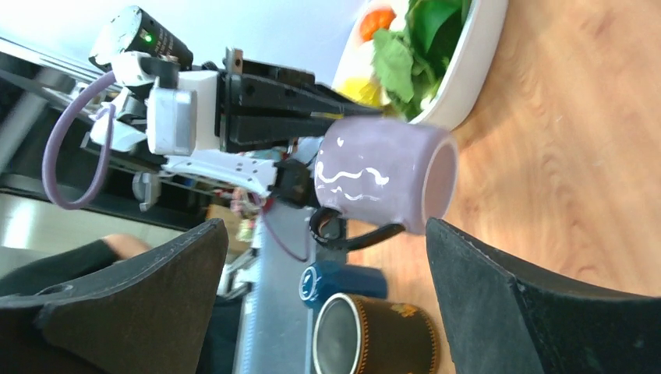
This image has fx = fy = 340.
Approach-axis distance from fingertips to the mug at column 387, row 165, please. Report lengths in meters. Just the number. Answer: 0.077
Do I correct left or right to get aligned with the mug at column 387, row 165? Answer: right
